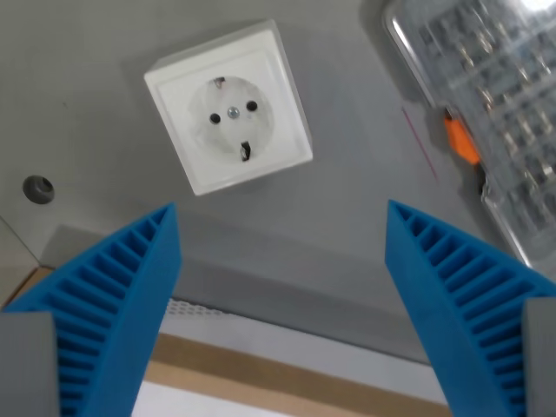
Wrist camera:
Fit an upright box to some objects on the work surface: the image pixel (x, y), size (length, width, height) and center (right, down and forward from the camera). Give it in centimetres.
white power socket: [230, 108], [6.3, 6.2, 5.0], [-2.1, -5.2, 26.2] cm

